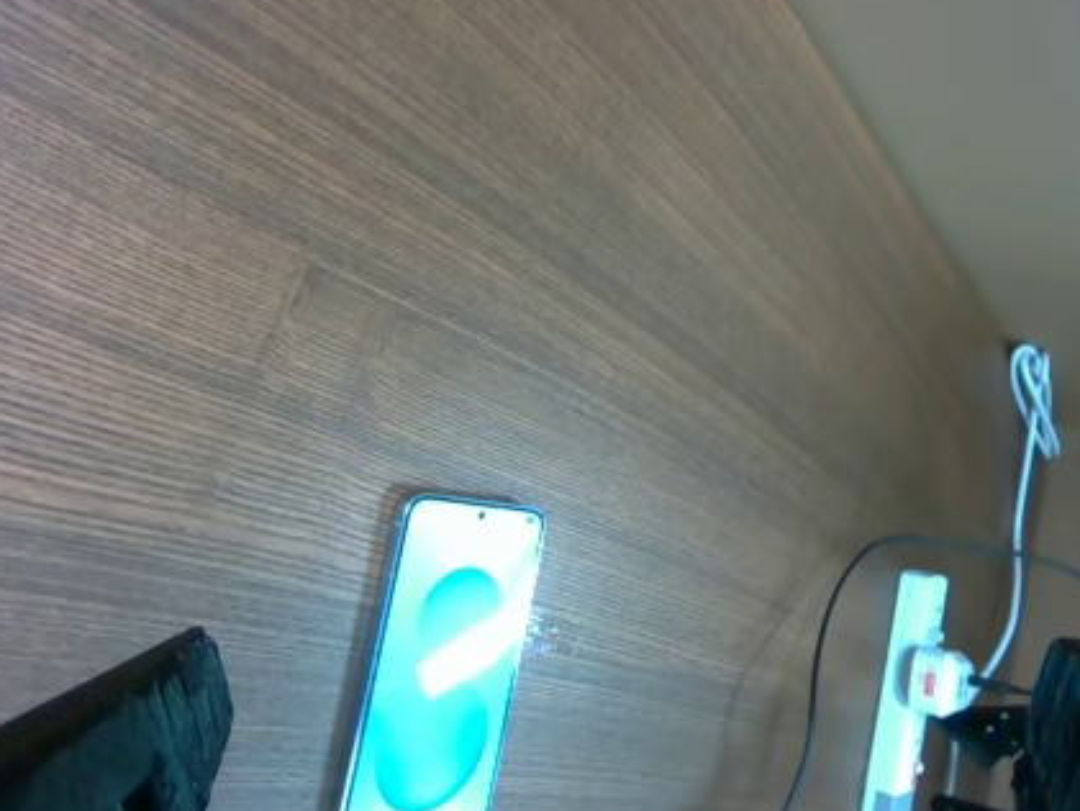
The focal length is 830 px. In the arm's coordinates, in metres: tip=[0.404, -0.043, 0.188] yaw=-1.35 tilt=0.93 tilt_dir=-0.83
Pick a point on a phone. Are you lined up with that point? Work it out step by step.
Phone: at (421, 776)
Going straight down, the gripper lands at: (77, 476)
Gap right in the image ≈ 0.109 m
Gap up in the image ≈ -0.127 m
Image right, in the arm's axes = (cos(yaw), sin(yaw)) = (cos(-1.35), sin(-1.35)) = (0.219, -0.976)
Image up, in the arm's axes = (-sin(yaw), cos(yaw)) = (0.976, 0.219)
Move = gap right × image right + gap up × image up = 0.109 × (0.219, -0.976) + (-0.127) × (0.976, 0.219) = (-0.100, -0.134) m
New position = tip + move = (0.404, -0.043) + (-0.100, -0.134) = (0.304, -0.177) m
Distance to move = √((-0.100)² + (-0.134)²) = 0.167 m
Lined up (within 0.02 m)? 0.167 ≥ 0.02, so no
